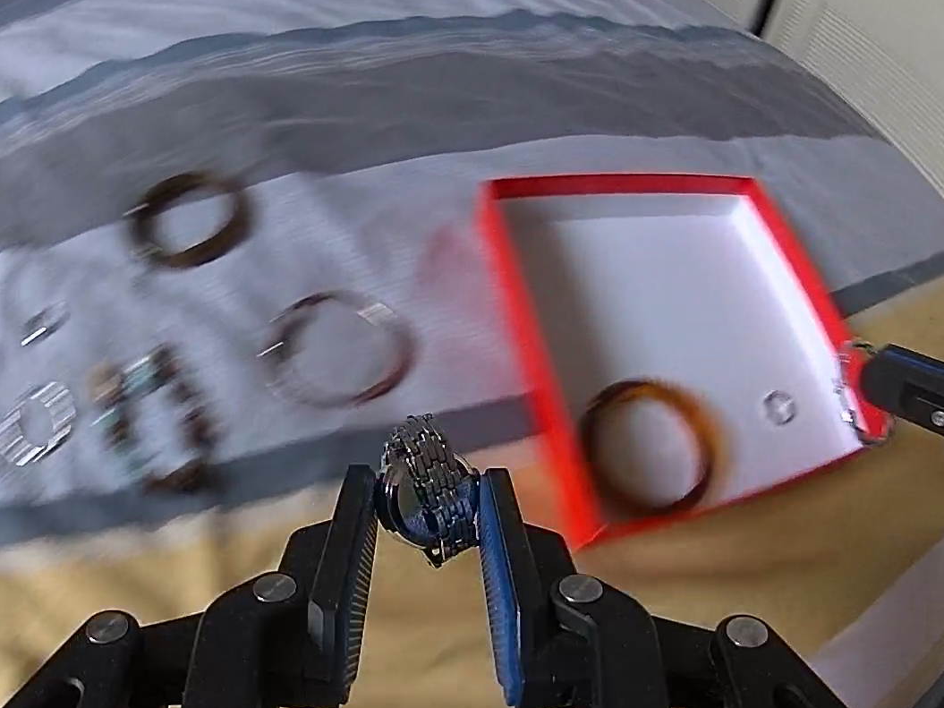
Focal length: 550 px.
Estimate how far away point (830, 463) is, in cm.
23.6
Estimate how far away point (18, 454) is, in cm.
22.5
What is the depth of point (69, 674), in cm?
5.0
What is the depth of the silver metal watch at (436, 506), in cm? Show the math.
Physical size ≈ 3.0 cm
Endpoints: (385, 445), (470, 547)
Apparent size = √((470 − 385)² + (547 − 445)²) = 133 px
Depth = focal length × physical size ÷ apparent size = 550 × 3.0 ÷ 133 = 12.4 cm
